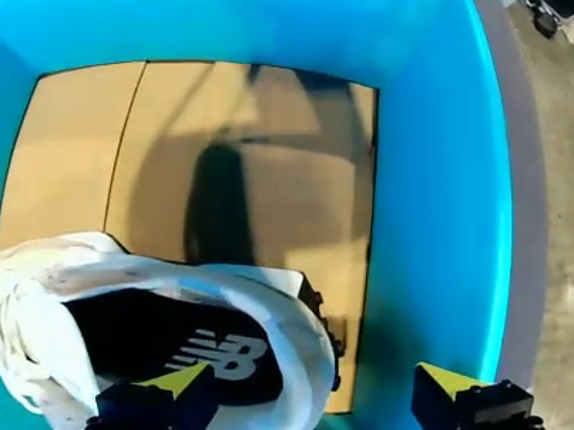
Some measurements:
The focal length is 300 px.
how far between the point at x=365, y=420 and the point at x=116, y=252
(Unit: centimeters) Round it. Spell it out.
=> twenty-two centimetres
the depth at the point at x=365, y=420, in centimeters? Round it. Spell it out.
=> seventeen centimetres
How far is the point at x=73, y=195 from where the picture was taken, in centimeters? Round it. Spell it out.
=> twenty-one centimetres
